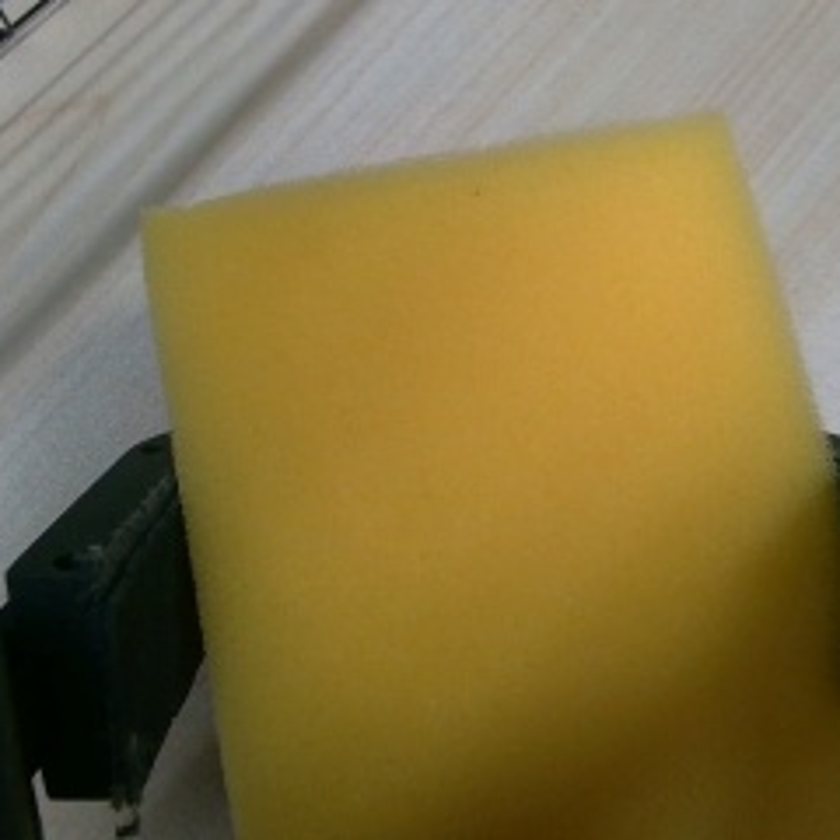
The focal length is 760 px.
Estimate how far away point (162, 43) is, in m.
0.125
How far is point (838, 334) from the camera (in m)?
0.127
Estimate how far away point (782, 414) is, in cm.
8.1
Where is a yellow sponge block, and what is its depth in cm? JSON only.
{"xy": [509, 495], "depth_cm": 7.6}
